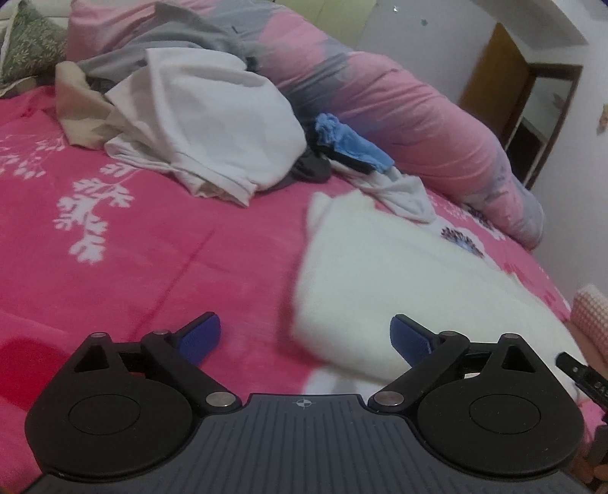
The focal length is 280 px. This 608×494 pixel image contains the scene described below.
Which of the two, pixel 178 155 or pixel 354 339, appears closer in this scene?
pixel 354 339

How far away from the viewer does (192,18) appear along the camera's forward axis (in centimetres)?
34.9

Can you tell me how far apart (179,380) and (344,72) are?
2.191ft

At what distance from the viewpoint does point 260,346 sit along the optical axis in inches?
6.46

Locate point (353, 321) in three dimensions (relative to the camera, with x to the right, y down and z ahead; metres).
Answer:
(0.030, 0.044, 0.172)

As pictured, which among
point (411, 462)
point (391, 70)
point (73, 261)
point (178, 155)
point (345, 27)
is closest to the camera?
point (411, 462)

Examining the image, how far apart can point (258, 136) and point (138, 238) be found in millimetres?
226

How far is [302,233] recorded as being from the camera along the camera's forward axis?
0.306m

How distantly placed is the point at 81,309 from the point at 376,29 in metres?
2.706

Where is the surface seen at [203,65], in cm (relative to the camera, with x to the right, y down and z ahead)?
(-13.4, -24.7, 30.4)

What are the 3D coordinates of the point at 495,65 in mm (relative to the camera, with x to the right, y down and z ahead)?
(1619, -1574, 1621)

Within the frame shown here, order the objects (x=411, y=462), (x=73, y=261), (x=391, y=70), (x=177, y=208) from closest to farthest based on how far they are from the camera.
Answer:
(x=411, y=462) < (x=73, y=261) < (x=177, y=208) < (x=391, y=70)

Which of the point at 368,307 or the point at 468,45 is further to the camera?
the point at 468,45

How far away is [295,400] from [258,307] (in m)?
0.132

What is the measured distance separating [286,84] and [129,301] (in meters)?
0.564

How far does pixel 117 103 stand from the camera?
10.43 inches

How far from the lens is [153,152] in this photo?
0.964 feet

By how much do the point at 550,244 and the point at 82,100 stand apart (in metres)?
2.234

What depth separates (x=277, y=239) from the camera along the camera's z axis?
0.275m

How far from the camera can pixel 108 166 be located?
0.258 metres

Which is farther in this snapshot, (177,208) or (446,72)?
(446,72)

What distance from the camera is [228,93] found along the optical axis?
329 mm

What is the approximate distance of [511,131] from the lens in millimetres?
2113
